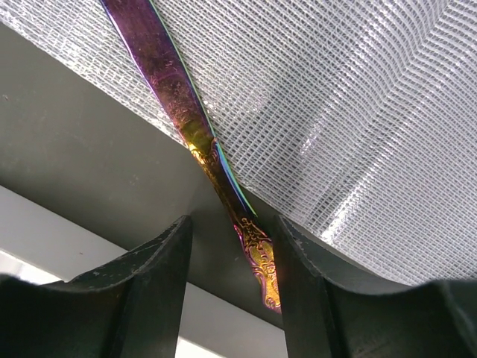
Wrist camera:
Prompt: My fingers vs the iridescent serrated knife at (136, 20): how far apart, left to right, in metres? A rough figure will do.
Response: left: 0.04m

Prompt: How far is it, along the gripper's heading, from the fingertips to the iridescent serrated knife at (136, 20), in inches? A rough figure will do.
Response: 2in

